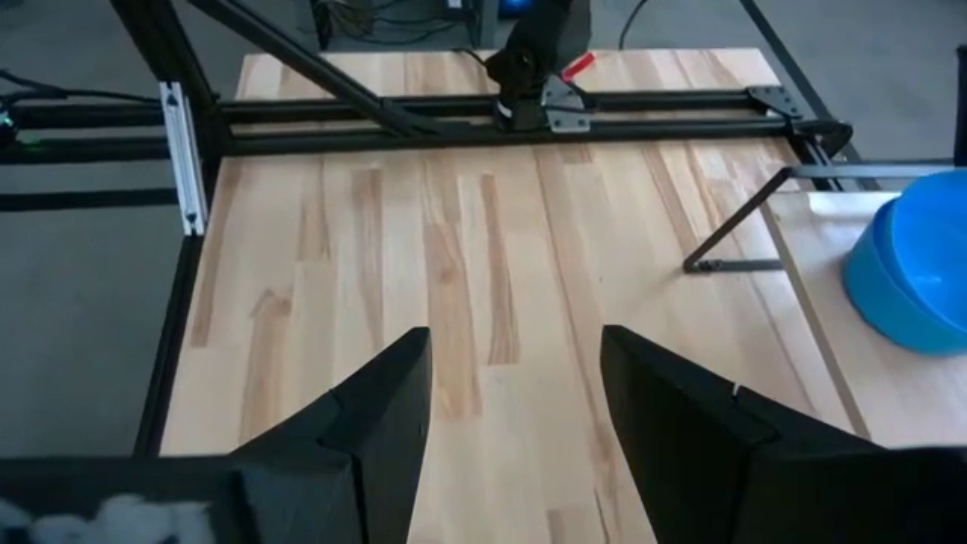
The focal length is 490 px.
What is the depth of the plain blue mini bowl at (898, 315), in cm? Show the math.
Physical size ≈ 8.9 cm
Opposite edges: (864, 232), (928, 354)
Size in the image = √((928 - 864)² + (354 - 232)²) = 138 px
Distance = focal length × physical size / size in the image = 490 × 8.9 / 138 = 31.6 cm
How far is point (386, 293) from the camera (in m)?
0.498
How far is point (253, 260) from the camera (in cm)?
50.8
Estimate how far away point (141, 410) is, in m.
0.434
